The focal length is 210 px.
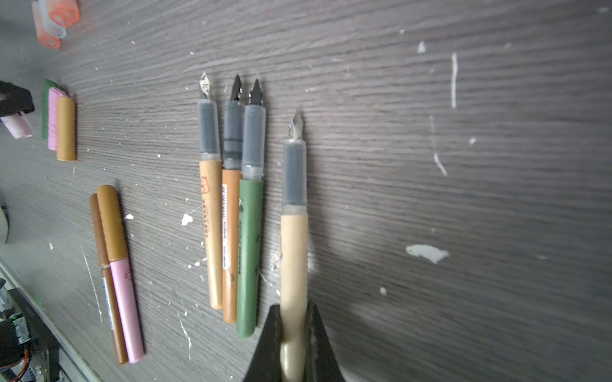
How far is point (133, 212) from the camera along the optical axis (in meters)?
0.17

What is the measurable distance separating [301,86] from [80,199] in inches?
10.30

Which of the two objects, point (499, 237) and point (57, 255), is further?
point (57, 255)

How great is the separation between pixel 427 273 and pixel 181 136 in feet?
0.49

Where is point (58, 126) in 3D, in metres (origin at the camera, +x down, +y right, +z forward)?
(-0.060, -0.227, 0.207)

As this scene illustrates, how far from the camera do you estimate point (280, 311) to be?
0.284 ft

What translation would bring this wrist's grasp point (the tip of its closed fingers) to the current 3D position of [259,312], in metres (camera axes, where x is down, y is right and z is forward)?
(0.012, -0.018, 0.025)

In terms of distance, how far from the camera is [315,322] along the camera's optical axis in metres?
0.08

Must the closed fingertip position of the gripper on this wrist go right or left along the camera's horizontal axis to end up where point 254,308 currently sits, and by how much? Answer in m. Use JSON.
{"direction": "left", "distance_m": 0.019}

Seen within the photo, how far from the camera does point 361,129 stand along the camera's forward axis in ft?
0.28

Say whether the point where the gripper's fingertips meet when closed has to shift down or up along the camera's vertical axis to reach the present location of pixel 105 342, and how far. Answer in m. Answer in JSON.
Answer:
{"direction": "down", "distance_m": 0.092}

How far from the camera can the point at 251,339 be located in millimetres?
123

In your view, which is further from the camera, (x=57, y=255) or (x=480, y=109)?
(x=57, y=255)

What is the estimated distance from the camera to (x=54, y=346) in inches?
10.94

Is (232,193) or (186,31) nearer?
(232,193)

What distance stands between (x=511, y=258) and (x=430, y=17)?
0.262 feet

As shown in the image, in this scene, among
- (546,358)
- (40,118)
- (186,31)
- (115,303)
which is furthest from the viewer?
(40,118)

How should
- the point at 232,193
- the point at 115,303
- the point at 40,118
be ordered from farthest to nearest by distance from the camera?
the point at 40,118 > the point at 115,303 > the point at 232,193

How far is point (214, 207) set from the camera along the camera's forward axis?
11.9 centimetres

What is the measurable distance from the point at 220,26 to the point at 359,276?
0.461ft

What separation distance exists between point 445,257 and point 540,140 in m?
0.04

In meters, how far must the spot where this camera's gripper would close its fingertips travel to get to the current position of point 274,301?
0.02

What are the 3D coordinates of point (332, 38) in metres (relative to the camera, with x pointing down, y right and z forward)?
(-0.061, 0.017, 0.090)

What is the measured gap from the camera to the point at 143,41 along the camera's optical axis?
0.15 m

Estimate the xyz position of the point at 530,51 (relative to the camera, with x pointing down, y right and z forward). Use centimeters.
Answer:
(-3.9, 7.0, 6.3)

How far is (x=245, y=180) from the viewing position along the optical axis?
10.5 cm
